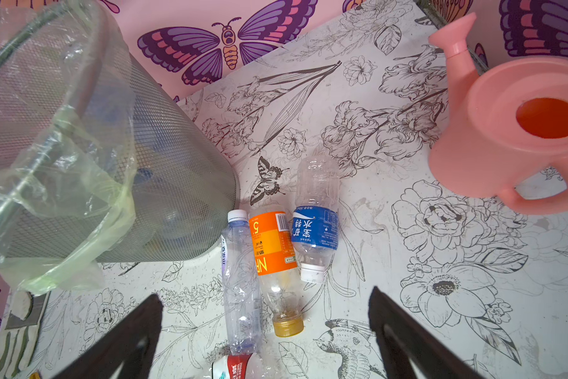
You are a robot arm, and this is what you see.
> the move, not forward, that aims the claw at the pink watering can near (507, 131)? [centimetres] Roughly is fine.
right 21 centimeters, up 4 centimeters
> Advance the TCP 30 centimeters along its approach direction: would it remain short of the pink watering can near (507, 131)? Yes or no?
no
